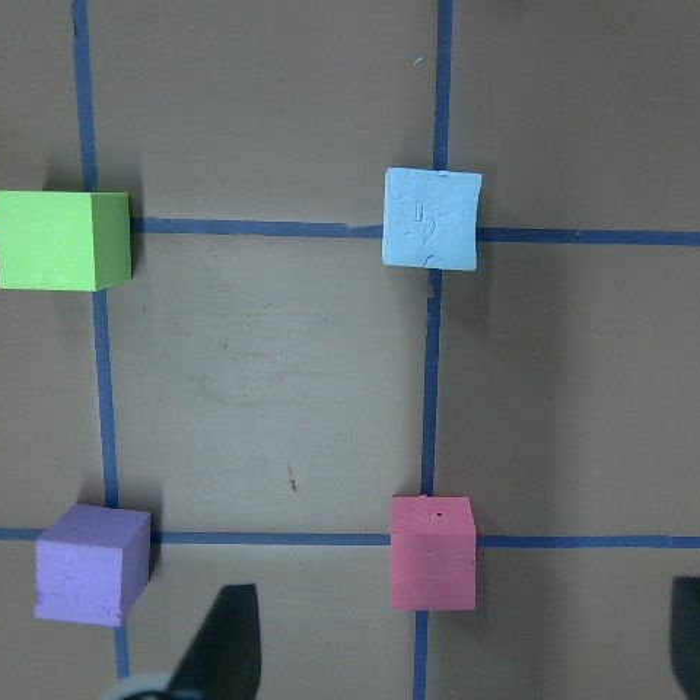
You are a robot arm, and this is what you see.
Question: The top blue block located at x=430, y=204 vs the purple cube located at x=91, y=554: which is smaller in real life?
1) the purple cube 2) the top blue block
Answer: 2)

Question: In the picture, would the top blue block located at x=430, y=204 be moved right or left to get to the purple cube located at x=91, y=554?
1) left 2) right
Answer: 1)

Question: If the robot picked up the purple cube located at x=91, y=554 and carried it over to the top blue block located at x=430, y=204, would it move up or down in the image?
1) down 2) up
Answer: 2)

